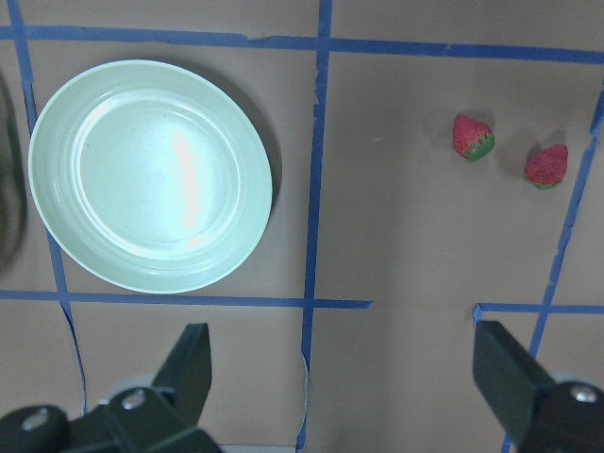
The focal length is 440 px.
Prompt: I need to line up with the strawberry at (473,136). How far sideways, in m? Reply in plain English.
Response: 0.115 m to the right, approximately.

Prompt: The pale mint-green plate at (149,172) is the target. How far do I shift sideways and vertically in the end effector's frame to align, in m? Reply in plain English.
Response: The gripper should go 0.154 m to the left and 0.037 m up.

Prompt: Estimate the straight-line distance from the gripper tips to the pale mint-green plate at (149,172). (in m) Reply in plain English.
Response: Something like 0.278 m.

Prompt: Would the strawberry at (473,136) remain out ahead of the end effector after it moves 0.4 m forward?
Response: No

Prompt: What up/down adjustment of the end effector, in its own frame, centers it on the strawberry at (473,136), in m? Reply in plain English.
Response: The TCP, moving up or down in the gripper frame to center on the strawberry at (473,136), needs to go 0.068 m up.

